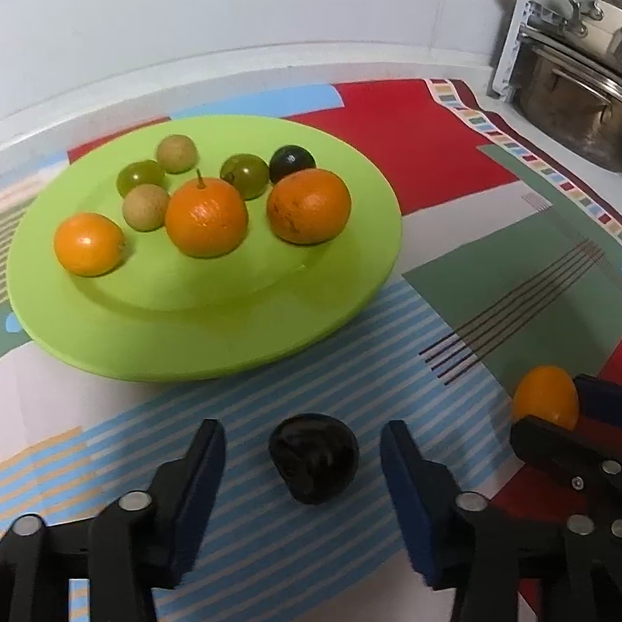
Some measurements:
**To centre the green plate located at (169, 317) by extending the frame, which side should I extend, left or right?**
left

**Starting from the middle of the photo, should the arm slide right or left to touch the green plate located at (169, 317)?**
left

